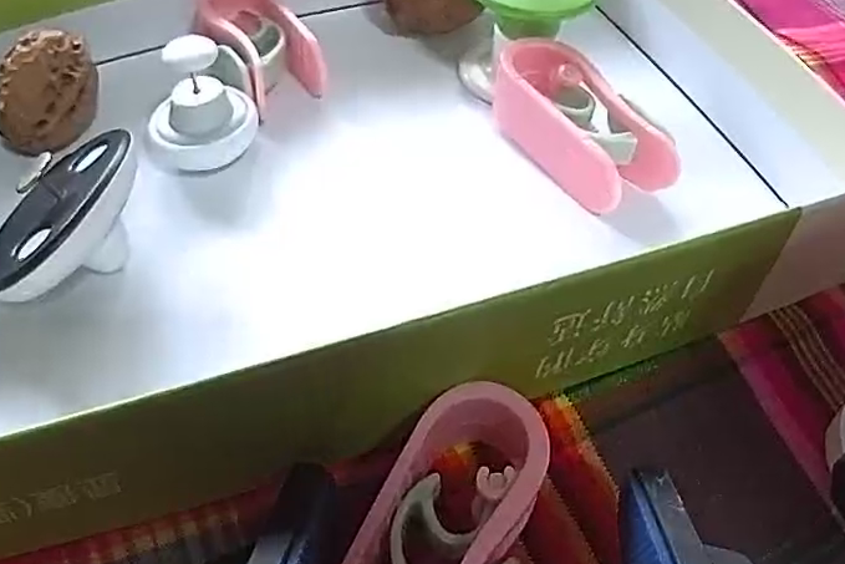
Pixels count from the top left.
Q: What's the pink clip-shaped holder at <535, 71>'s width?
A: The pink clip-shaped holder at <535, 71> is approximately 0.025 m in width.
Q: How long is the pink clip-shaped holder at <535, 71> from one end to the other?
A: Lengthwise, the pink clip-shaped holder at <535, 71> comes in at around 0.048 m.
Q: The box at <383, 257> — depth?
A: The distance from the camera to the box at <383, 257> comes out to 0.160 m.
